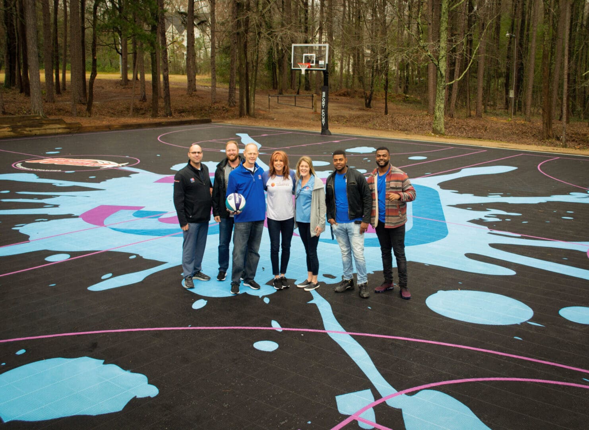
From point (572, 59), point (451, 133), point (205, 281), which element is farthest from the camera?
point (572, 59)

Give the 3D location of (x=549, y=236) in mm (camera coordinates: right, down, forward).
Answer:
(4662, 388, 9297)

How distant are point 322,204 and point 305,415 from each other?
2.81 metres

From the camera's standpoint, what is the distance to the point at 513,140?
1033 inches

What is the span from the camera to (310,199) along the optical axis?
20.6ft

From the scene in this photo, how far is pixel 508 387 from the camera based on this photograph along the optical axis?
4.45m

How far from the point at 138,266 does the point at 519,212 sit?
8116 mm

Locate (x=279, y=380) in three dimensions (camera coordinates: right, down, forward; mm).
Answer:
(-132, 1470, 4523)

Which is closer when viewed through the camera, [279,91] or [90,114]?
[90,114]

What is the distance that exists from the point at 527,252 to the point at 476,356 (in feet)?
13.4

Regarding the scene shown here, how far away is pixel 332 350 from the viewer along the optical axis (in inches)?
200

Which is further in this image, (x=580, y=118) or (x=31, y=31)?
(x=580, y=118)

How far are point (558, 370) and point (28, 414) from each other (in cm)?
461

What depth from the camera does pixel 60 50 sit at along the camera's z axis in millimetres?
50844

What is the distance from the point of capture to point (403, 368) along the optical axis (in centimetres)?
473

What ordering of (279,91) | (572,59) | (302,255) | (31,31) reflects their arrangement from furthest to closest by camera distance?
1. (279,91)
2. (572,59)
3. (31,31)
4. (302,255)

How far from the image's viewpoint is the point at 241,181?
20.6 ft

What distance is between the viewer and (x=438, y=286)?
683 cm

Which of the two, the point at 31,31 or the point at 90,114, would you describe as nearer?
the point at 31,31

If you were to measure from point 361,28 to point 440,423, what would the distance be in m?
41.7

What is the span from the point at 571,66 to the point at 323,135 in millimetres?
25756

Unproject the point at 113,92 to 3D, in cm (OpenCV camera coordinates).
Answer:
(-1421, -960, 3988)

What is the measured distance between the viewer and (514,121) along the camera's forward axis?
1406 inches
